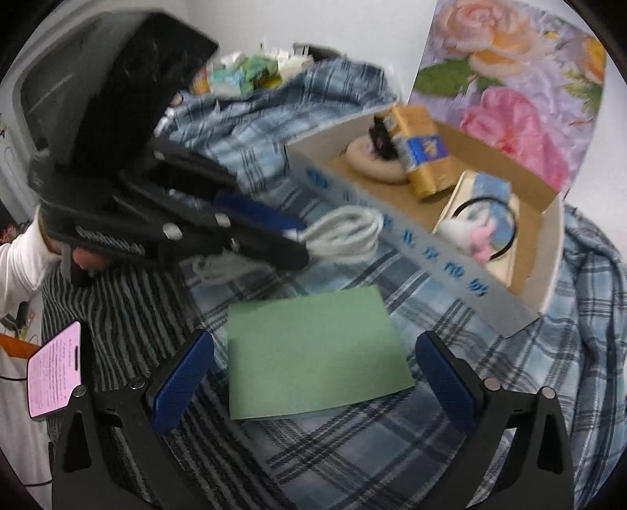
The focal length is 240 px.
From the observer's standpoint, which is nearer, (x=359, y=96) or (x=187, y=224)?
(x=187, y=224)

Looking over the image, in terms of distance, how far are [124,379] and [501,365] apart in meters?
0.232

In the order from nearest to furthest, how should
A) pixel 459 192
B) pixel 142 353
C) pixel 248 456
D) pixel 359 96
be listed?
pixel 248 456
pixel 142 353
pixel 459 192
pixel 359 96

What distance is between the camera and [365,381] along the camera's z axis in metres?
0.111

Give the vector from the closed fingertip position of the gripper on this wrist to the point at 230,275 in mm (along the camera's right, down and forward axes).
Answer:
(-52, -28, 14)

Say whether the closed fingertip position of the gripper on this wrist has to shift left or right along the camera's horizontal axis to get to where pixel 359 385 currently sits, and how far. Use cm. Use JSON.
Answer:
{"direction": "right", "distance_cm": 2.3}

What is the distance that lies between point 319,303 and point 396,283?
0.054 metres

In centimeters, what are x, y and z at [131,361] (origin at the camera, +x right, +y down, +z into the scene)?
(-10.8, 5.9, 10.4)

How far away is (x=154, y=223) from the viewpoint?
0.260 ft

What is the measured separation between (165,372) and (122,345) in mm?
75

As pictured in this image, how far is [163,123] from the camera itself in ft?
1.129

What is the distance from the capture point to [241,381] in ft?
0.361

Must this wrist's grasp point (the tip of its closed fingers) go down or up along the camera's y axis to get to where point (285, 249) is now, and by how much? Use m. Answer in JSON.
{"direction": "up", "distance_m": 0.043}

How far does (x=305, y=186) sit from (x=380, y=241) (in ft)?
0.297

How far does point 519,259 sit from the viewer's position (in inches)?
5.91

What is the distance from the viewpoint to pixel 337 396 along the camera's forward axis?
0.350 feet

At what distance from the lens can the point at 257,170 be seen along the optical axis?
227 mm

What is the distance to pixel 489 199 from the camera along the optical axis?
14.9 centimetres

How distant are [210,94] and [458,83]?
0.467 m

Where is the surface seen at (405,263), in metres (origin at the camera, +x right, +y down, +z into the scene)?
(0.066, 0.001, 0.162)

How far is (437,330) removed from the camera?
0.130 meters

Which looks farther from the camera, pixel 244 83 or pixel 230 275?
pixel 244 83

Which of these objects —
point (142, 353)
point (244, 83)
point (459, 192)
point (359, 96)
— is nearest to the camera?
point (142, 353)

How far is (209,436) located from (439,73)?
0.492 metres

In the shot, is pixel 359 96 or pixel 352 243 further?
pixel 359 96

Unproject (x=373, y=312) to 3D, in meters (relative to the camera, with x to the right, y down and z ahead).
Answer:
(0.036, 0.030, 0.138)

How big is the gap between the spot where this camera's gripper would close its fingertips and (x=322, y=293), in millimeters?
29
